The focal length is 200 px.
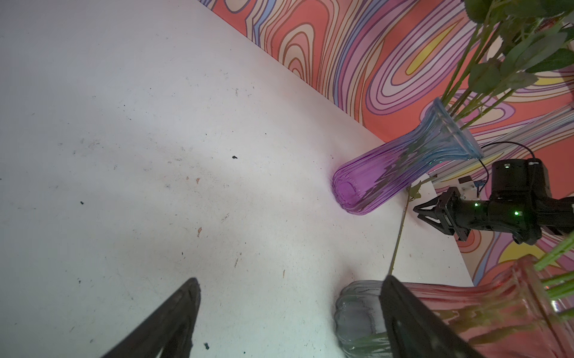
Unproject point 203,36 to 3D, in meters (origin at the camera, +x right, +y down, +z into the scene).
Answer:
(-0.175, -0.267, 0.410)

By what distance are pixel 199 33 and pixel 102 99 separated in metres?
0.25

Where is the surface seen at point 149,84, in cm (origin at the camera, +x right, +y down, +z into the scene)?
(-20.1, -12.3, 28.9)

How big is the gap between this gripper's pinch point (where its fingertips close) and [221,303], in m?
0.16

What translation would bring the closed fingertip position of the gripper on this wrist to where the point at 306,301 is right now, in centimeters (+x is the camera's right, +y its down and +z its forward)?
(2.5, 10.9, 17.9)

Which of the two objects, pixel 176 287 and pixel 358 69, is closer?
pixel 176 287

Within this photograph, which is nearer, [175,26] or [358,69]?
[175,26]

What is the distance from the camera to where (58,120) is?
0.21 m

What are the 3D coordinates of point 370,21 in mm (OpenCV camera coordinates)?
(202, -362, 500)

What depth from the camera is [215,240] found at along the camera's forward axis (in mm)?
243

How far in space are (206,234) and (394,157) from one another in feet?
1.00

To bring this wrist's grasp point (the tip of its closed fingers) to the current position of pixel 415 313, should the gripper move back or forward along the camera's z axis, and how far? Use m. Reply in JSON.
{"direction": "back", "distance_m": 0.023}

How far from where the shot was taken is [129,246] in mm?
195

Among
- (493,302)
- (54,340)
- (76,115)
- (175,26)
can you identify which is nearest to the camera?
(54,340)

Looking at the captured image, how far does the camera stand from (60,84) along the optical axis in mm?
225

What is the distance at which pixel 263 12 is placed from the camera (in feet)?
1.64

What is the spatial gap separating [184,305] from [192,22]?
1.643ft

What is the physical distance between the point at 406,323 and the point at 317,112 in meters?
0.51

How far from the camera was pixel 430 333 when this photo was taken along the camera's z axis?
0.208 feet

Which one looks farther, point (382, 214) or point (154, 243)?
point (382, 214)

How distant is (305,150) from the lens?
1.409ft

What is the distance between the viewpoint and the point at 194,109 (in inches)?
12.33

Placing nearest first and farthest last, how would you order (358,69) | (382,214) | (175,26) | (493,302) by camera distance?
(493,302) → (175,26) → (382,214) → (358,69)

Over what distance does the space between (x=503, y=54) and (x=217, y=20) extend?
1.725ft

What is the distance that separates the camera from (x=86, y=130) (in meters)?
0.22

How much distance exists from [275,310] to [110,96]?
1.058 feet

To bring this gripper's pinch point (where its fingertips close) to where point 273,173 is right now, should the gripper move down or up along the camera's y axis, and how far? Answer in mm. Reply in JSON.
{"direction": "up", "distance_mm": 55}
